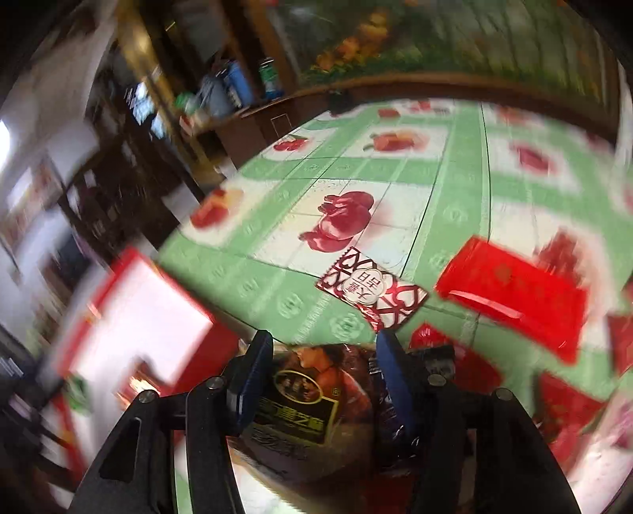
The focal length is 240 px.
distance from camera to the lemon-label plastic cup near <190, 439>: Not in view
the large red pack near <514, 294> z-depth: 11.8 centimeters
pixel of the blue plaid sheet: No blue plaid sheet in view
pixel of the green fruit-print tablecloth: <396, 190>
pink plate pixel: No pink plate in view
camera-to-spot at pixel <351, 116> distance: 45.0 centimeters
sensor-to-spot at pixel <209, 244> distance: 28.0 centimeters
